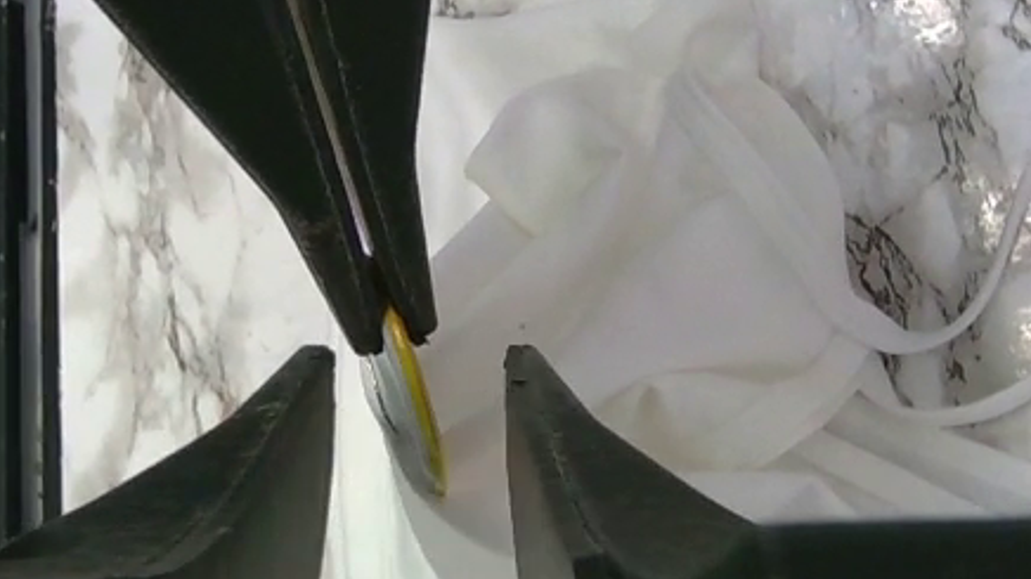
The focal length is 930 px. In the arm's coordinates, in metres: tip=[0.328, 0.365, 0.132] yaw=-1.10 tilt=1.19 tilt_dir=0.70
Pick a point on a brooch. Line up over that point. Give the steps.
Brooch: pixel (410, 412)
Spot straight below the gripper: (417, 368)
Offset right in the image ≈ -0.002 m
Offset up in the image ≈ -0.007 m
Image right, in the arm's axes = (cos(yaw), sin(yaw)) = (cos(-1.10), sin(-1.10)) = (0.454, -0.891)
Image up, in the arm's axes = (-sin(yaw), cos(yaw)) = (0.891, 0.454)
Move = offset right × image right + offset up × image up = -0.002 × (0.454, -0.891) + (-0.007) × (0.891, 0.454) = (-0.007, -0.001) m
New position = tip + move = (0.328, 0.365) + (-0.007, -0.001) = (0.321, 0.364) m
Length of the move = √((-0.007)² + (-0.001)²) = 0.007 m
Already lined up (within 0.02 m)? 0.007 < 0.02, so yes
